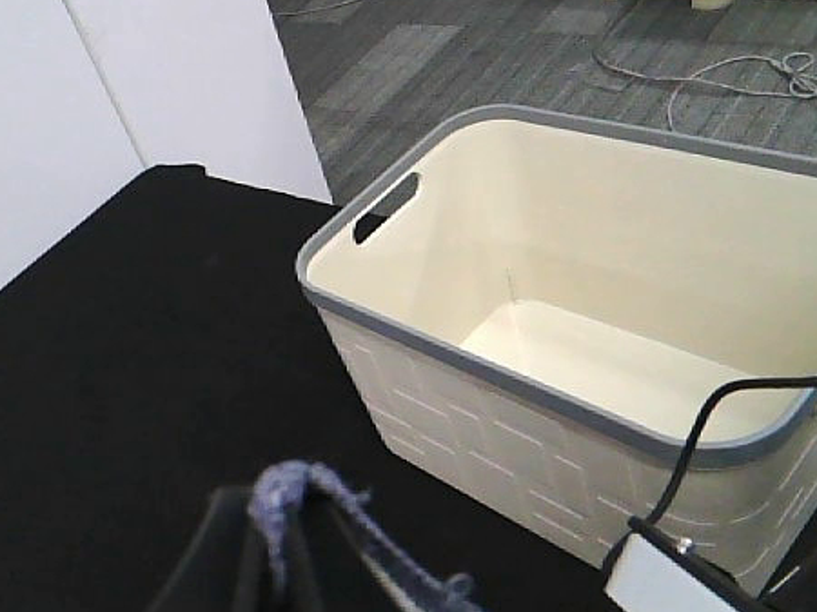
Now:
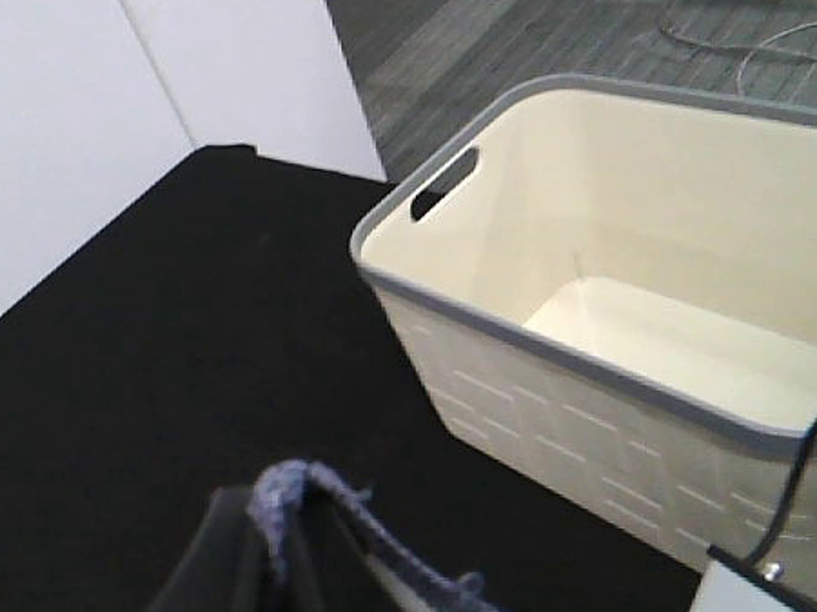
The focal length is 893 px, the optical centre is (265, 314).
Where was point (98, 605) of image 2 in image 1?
out of view
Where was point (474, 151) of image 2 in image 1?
[415, 177]
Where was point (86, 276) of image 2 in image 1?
[34, 293]
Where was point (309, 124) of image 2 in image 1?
[258, 145]
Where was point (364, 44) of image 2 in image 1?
[312, 68]
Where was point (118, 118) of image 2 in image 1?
[69, 137]
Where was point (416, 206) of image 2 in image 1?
[359, 229]
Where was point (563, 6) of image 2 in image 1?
[505, 35]
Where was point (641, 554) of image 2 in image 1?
[568, 565]
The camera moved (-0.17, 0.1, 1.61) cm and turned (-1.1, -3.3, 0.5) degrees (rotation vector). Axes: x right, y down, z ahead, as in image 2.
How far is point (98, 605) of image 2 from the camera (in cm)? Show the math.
In image 1: out of view, so can't triangulate
Estimated depth: about 65.2 cm
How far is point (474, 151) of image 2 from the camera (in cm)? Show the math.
In image 1: (415, 177)
Lens distortion: small
Without the rotation = (415, 177) rotated by (1.1, 3.3, -0.5) degrees = (468, 156)
Shift in x = 468 - 474 = -6 px, too small to triangulate
Estimated depth: about 62.7 cm
